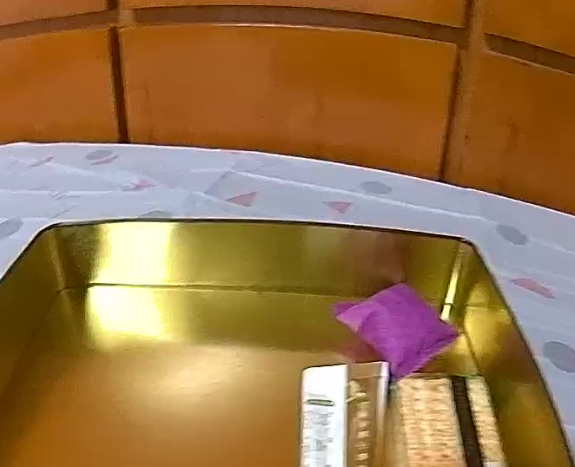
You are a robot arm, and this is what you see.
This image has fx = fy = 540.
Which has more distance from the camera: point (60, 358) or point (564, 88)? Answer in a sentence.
From the camera's viewpoint, the farther of point (564, 88) and point (60, 358) is point (564, 88).
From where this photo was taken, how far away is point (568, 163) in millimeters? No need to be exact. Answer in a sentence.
Judging by eye, point (568, 163) is 522 millimeters from the camera.
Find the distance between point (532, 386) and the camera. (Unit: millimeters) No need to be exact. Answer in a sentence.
The camera sees point (532, 386) at a depth of 218 millimeters.
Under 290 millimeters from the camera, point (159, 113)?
no
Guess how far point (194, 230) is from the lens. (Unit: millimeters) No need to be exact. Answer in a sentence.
The image puts point (194, 230) at a depth of 330 millimeters.
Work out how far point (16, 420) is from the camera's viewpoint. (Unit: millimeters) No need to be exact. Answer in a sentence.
From the viewpoint of this photo, point (16, 420) is 244 millimeters away.
